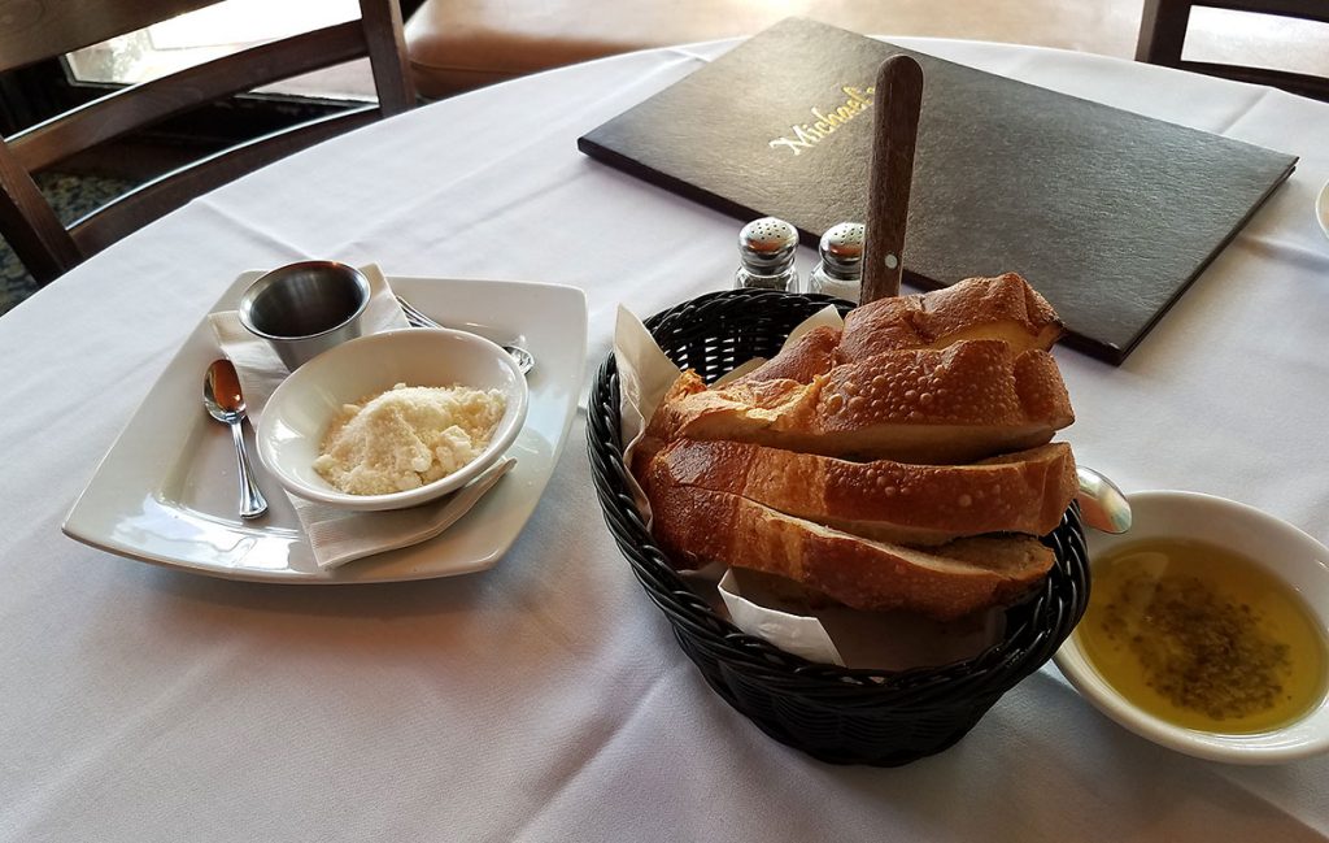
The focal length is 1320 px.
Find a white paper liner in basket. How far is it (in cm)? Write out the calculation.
Location: (750, 586)
Endpoints: (614, 326), (901, 669)
Size in the image = sqrt((901 - 614)**2 + (669 - 326)**2) = 447 px
True size ~ 14.6 cm
Depth = focal length * true size / size in the image = 1320 * 14.6 / 447 = 43.1 cm
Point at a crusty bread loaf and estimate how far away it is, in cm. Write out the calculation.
Location: (879, 453)
Endpoints: (652, 502), (1070, 417)
Size in the image = sqrt((1070 - 652)**2 + (502 - 417)**2) = 427 px
True size ~ 14.1 cm
Depth = focal length * true size / size in the image = 1320 * 14.1 / 427 = 43.6 cm
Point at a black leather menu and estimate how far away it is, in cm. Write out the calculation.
Location: (966, 173)
Endpoints: (584, 135), (1232, 231)
Size in the image = sqrt((1232 - 584)**2 + (231 - 135)**2) = 655 px
True size ~ 35.0 cm
Depth = focal length * true size / size in the image = 1320 * 35.0 / 655 = 70.5 cm
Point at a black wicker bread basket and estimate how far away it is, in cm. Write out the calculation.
Location: (787, 677)
Endpoints: (611, 357), (958, 737)
Size in the image = sqrt((958 - 611)**2 + (737 - 357)**2) = 515 px
True size ~ 16.4 cm
Depth = focal length * true size / size in the image = 1320 * 16.4 / 515 = 42.0 cm
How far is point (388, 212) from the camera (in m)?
0.733
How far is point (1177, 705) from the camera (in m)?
0.438
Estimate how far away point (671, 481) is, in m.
0.457
